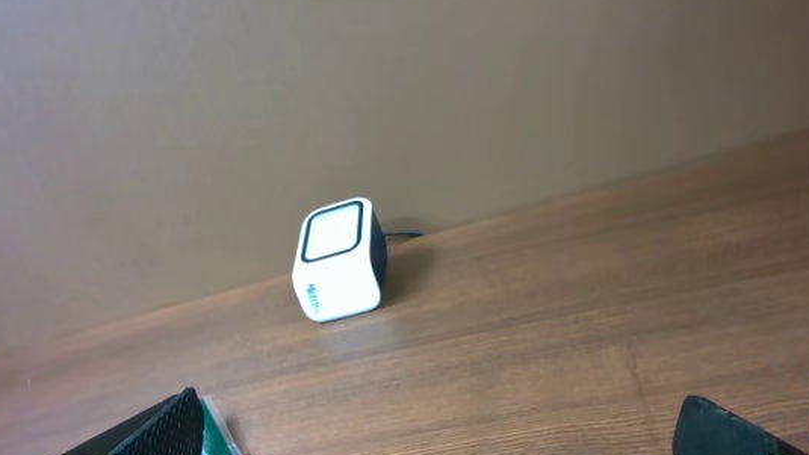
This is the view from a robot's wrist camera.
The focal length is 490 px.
the boxy white scanner near [340, 256] depth along approach from fingertips - 382mm
lateral gap from the jaws to the boxy white scanner near [340, 256] - 104mm left
